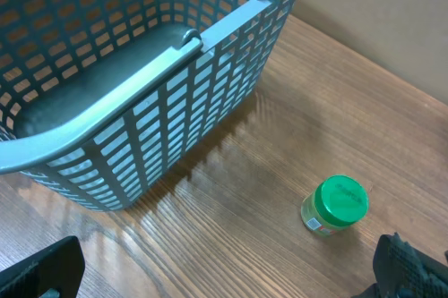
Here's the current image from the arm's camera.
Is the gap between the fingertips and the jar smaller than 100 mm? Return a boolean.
False
